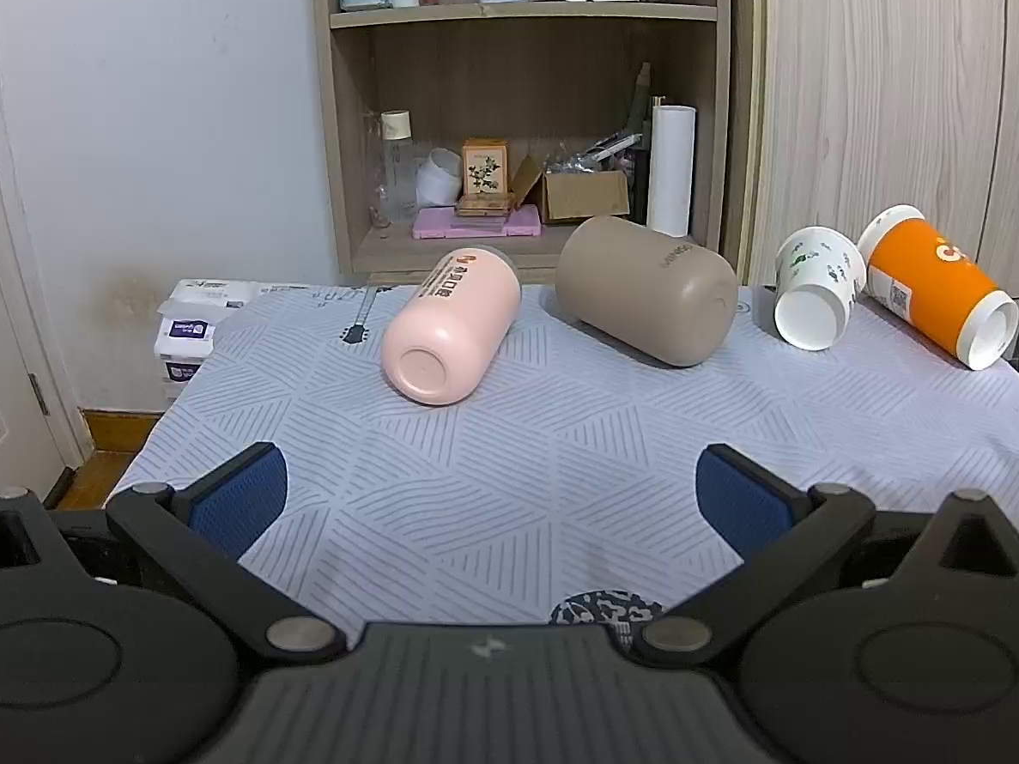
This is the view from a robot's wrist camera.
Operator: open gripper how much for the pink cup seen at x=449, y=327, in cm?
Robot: 6.0 centimeters
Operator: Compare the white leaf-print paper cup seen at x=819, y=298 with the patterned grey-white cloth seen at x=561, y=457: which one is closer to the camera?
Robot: the patterned grey-white cloth
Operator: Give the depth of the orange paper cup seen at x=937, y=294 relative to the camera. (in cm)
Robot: 37.6 centimeters
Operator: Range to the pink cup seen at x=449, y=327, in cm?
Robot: 34.1 centimeters
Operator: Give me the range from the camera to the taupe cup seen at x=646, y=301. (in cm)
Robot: 37.1 centimeters
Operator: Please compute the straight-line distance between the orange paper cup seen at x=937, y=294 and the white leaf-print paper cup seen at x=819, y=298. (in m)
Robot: 0.103 meters
